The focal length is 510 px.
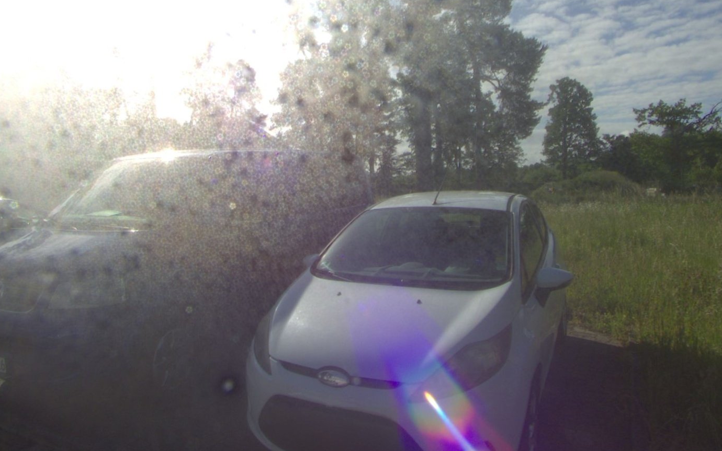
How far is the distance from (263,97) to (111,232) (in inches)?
2311

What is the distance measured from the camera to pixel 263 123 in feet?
194

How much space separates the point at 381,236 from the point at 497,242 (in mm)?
1201

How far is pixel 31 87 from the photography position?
22810 millimetres

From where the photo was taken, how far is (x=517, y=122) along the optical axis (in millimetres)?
44303

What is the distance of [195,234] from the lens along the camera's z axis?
3861 mm

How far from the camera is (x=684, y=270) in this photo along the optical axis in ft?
21.2

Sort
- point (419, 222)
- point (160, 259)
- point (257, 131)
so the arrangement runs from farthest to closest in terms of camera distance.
1. point (257, 131)
2. point (419, 222)
3. point (160, 259)

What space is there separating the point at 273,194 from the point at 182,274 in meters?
1.44

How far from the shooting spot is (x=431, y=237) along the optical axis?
4846 millimetres

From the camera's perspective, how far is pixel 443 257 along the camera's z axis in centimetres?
464

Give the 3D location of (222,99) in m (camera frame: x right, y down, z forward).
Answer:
(-17.31, -15.16, 62.19)

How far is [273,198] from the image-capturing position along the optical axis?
4886mm

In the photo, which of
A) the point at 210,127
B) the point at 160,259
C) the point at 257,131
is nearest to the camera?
the point at 160,259

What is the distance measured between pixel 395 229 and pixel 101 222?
258 centimetres

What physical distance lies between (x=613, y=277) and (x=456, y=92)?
3950 cm

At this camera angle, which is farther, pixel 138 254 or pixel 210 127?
pixel 210 127

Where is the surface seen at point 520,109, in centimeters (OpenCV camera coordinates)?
(1317, -937, 4416)

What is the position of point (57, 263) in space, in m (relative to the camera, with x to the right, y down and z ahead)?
(-2.06, 0.25, 3.31)

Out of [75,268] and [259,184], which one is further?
[259,184]

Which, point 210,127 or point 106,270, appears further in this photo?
point 210,127

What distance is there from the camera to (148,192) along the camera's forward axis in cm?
546

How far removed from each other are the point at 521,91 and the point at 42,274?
48.1 metres
